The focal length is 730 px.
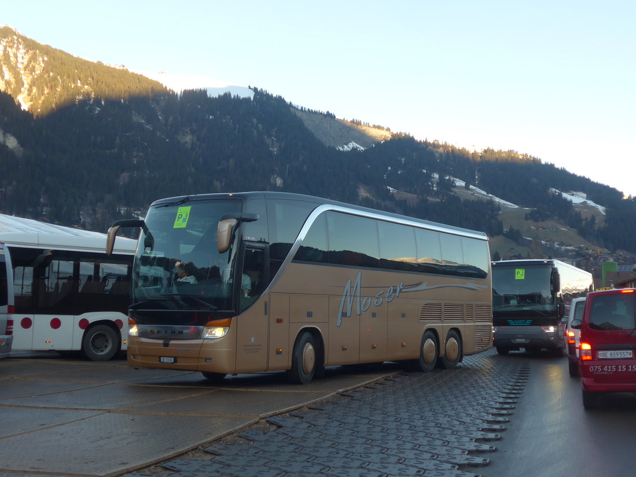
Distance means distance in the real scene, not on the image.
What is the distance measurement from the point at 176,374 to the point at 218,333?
4346 millimetres

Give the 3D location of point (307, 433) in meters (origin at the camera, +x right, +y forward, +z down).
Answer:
(-0.11, 7.91, 2.11)

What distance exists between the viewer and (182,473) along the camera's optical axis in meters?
5.90

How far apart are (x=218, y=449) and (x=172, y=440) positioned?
2.12ft

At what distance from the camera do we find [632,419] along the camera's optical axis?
9769mm

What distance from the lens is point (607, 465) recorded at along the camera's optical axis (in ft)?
22.5

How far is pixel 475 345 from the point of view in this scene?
1965cm

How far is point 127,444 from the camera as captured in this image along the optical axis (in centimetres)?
703

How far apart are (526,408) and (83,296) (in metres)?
11.1

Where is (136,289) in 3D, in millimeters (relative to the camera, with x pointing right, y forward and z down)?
(-3140, 12624, 878)

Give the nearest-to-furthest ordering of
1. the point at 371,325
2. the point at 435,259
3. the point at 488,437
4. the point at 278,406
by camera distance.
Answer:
the point at 488,437, the point at 278,406, the point at 371,325, the point at 435,259

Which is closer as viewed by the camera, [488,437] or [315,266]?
[488,437]

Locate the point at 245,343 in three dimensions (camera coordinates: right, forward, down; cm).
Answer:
(-119, 1196, 172)

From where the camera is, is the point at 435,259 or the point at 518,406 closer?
the point at 518,406

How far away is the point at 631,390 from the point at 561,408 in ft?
4.45

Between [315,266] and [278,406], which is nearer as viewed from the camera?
[278,406]

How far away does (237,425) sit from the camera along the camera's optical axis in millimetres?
8012

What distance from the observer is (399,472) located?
6.33 metres

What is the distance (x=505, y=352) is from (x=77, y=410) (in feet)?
67.1

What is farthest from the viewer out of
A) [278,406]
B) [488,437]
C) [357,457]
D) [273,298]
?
[273,298]

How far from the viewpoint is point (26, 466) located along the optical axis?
19.7ft

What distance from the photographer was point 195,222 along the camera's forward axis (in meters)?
12.5

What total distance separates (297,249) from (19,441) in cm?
684
